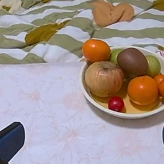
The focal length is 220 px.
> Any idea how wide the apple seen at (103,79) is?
2.8 inches.
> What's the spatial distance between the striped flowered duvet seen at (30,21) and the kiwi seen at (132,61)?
31.0 inches.
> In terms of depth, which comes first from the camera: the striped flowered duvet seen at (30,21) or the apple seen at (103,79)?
The apple.
